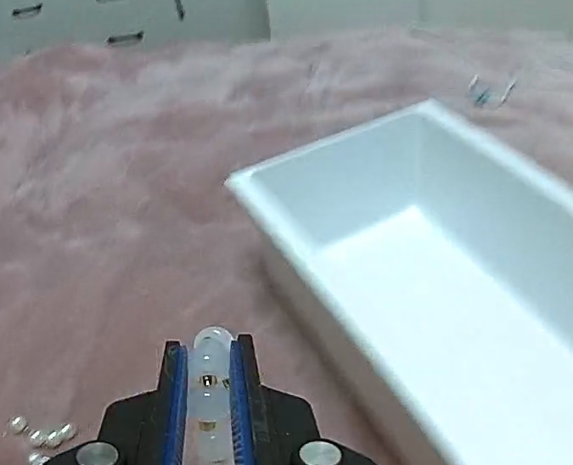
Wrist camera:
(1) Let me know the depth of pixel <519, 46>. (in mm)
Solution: Its depth is about 663 mm.
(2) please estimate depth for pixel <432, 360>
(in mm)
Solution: Approximately 340 mm.
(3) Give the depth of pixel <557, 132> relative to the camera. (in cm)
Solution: Estimated at 49.6 cm.
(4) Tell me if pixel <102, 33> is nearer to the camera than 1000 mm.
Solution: no
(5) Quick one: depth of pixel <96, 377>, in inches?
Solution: Roughly 13.5 in.
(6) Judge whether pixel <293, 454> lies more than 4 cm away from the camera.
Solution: yes
